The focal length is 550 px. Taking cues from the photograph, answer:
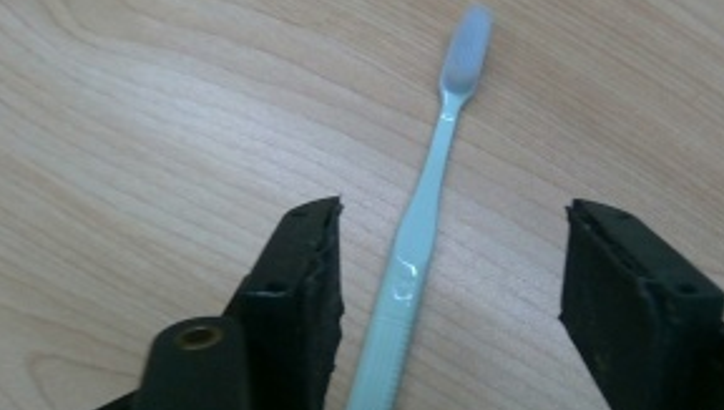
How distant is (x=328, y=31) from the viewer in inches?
7.41

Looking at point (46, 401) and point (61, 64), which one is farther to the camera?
point (61, 64)

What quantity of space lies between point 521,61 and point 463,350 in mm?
98

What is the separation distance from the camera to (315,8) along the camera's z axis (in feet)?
0.626

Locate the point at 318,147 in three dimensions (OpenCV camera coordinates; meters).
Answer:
(-0.014, -0.019, 0.177)

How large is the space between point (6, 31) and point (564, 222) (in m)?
0.194

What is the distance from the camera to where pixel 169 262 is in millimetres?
169

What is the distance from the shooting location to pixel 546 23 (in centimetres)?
18.7

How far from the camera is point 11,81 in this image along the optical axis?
18.6cm

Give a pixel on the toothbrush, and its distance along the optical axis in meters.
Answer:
[416,270], 0.164 meters

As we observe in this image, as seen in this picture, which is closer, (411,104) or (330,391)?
(330,391)

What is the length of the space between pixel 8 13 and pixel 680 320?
21.8 centimetres

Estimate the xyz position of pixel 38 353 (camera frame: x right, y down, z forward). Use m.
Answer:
(-0.092, 0.042, 0.163)

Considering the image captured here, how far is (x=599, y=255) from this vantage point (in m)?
0.084

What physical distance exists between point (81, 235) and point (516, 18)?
15.8cm

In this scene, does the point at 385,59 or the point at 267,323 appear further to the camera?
the point at 385,59

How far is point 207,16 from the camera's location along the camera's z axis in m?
0.191

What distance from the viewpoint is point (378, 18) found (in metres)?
0.189
